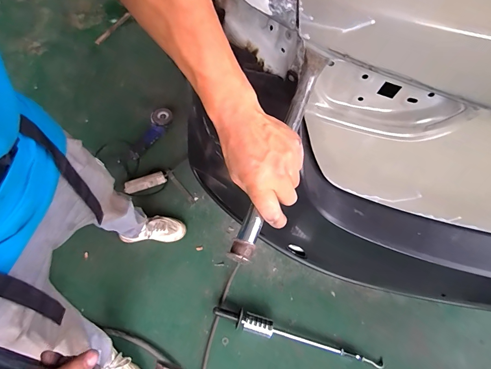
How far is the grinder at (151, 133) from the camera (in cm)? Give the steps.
Opposite edges: (167, 108), (133, 158)
Real span ≈ 29.7 cm
Span in pixels = √((167 - 133)² + (158 - 108)²) = 60 px
Focal length ≈ 300 px
Distance from the camera = focal length · real span / span in pixels = 300 · 29.7 / 60 = 148.5 cm
